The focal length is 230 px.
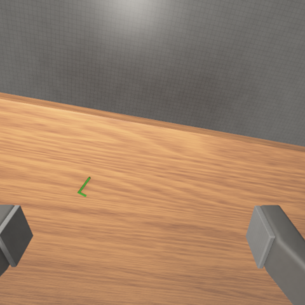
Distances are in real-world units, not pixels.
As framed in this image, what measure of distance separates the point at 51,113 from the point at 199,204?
329 millimetres

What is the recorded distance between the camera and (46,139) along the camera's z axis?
16.07 inches

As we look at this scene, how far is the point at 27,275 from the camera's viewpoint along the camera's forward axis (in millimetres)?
613

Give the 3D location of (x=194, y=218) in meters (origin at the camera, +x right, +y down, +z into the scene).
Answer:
(0.090, 0.142, 0.504)

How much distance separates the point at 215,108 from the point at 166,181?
88.3cm

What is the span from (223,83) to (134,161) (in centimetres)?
90.6

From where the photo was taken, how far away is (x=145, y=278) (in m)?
0.62

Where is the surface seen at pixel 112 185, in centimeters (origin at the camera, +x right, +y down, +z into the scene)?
(-7.9, 6.4, 45.8)

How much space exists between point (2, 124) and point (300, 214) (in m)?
0.60

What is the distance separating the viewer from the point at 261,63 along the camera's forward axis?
3.651 feet

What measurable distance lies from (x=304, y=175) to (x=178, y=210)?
25.3 centimetres

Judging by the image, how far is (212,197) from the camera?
0.47 m

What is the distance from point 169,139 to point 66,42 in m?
0.93

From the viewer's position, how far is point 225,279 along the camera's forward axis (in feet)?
2.04

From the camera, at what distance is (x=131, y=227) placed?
0.52 metres

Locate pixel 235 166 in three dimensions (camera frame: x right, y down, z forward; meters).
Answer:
(0.155, 0.027, 0.435)

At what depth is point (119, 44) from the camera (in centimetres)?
107.5

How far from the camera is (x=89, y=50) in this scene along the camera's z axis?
1.09m
